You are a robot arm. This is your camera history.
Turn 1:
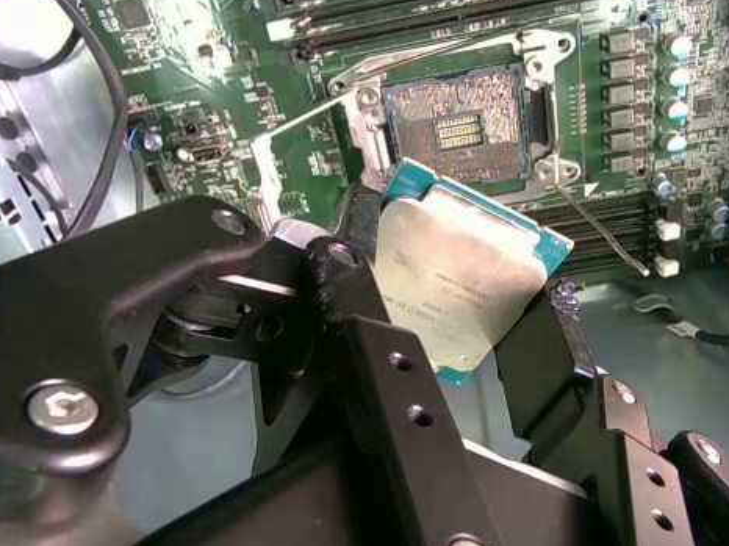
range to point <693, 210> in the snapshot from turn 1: 28 cm
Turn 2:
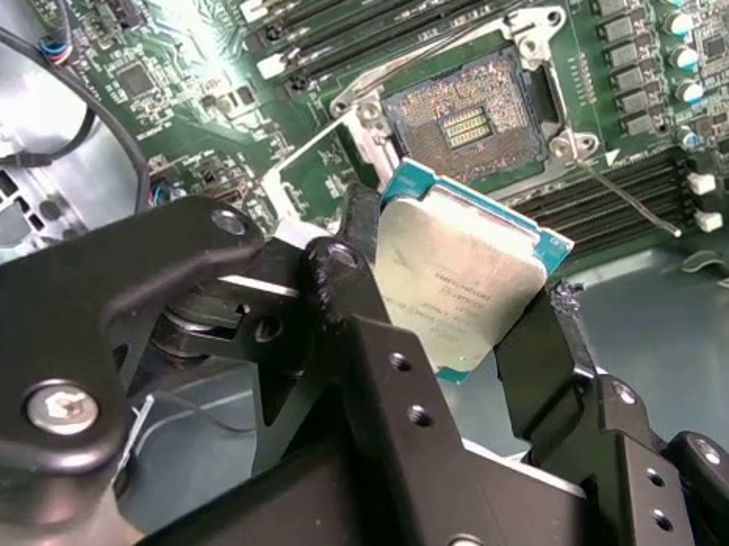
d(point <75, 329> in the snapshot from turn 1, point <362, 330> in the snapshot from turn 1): 4 cm
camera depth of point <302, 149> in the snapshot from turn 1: 28 cm
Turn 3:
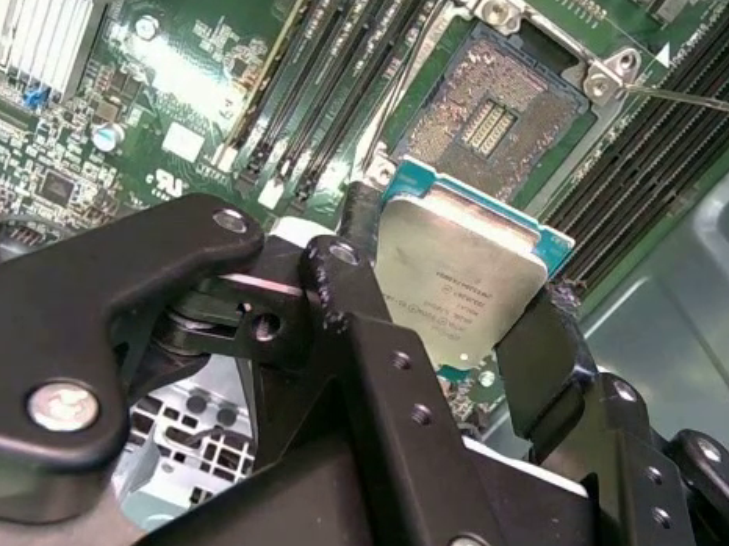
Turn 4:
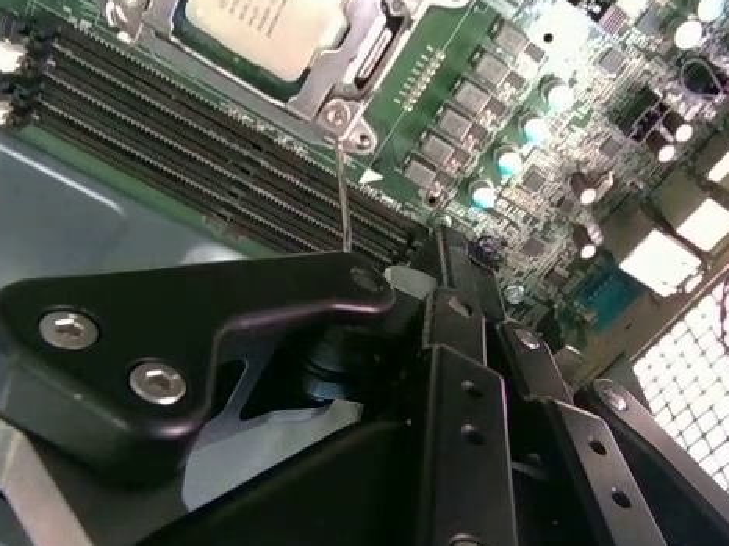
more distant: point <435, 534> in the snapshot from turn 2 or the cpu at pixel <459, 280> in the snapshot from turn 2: The cpu at pixel <459, 280> in the snapshot from turn 2
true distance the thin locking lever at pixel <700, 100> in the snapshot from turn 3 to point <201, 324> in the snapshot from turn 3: 17 cm
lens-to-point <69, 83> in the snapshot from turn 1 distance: 29 cm
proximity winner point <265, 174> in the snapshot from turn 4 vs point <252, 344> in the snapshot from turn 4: Point <252, 344> in the snapshot from turn 4
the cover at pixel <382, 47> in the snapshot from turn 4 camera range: 19 cm
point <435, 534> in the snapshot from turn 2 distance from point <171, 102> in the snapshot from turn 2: 25 cm
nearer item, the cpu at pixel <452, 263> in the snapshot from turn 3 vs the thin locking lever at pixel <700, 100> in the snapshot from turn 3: The cpu
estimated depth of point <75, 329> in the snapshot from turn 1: 7 cm
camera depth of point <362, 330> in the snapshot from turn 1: 9 cm
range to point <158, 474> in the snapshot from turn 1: 26 cm
